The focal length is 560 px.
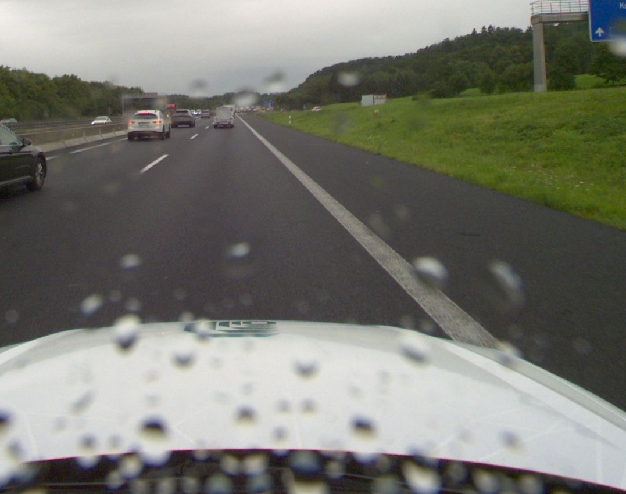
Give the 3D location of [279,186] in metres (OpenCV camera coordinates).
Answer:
(-0.71, -1.18, 11.14)

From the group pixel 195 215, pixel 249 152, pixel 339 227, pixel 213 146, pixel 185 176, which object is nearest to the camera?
pixel 339 227

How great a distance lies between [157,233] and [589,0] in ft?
149

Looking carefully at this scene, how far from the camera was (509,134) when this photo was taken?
19.7 m

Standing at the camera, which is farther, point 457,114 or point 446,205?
point 457,114

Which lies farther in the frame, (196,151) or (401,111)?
(401,111)

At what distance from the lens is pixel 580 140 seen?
15364 mm

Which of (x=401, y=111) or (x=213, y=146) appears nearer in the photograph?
(x=213, y=146)

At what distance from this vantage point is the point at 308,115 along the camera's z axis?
72.4 meters

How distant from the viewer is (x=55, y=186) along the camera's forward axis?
11.1 metres

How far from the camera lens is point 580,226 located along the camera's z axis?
7754mm

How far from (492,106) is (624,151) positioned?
57.4 feet

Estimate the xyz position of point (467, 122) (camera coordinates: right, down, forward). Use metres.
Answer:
(6.38, -5.28, 24.63)

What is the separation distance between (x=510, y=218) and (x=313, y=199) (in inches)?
117

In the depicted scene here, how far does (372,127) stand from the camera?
34.5 m

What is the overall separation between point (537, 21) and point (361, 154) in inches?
1248

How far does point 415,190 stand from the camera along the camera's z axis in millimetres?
10854

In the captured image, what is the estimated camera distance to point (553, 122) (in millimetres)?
18581

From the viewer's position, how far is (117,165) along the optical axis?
600 inches

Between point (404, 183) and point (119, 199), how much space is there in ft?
18.4

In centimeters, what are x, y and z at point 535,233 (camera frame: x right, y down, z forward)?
(255, -23, 735)

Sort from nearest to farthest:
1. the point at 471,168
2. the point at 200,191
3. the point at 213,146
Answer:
the point at 200,191 < the point at 471,168 < the point at 213,146

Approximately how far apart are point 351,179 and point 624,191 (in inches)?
183
